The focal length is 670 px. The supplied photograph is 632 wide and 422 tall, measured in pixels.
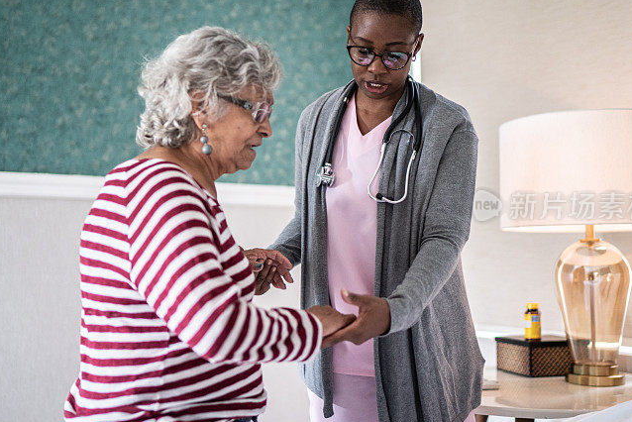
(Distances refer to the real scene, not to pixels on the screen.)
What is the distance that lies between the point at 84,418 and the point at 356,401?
660mm

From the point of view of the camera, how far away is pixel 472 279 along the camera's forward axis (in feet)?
9.20

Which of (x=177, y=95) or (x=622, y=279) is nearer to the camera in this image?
(x=177, y=95)

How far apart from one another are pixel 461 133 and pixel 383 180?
20cm

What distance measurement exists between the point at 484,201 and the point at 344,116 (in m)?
1.34

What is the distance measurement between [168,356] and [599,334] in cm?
153

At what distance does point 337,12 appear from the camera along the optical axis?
10.2 feet

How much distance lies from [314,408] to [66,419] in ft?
2.16

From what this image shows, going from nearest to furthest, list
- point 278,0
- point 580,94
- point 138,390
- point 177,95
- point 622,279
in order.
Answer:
point 138,390, point 177,95, point 622,279, point 580,94, point 278,0

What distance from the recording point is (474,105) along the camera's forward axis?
2.79 m

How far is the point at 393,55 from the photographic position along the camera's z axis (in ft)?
4.78

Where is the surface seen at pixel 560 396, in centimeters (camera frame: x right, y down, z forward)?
(68, 52, 189)

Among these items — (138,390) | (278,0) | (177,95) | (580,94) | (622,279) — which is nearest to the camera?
(138,390)

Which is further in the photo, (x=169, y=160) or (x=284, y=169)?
(x=284, y=169)

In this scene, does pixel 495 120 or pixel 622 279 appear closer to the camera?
pixel 622 279

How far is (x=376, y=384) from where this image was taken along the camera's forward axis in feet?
4.58

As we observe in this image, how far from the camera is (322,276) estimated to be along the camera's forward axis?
1.51 m

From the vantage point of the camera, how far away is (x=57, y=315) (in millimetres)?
2445

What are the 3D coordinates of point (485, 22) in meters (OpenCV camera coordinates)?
(0.69, -0.77, 2.74)

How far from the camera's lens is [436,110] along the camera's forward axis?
1468 mm

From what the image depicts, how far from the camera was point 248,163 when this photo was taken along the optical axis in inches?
49.9

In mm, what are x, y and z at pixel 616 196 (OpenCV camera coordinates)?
(847, -41, 1916)

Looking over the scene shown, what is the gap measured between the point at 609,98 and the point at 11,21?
2.15 metres
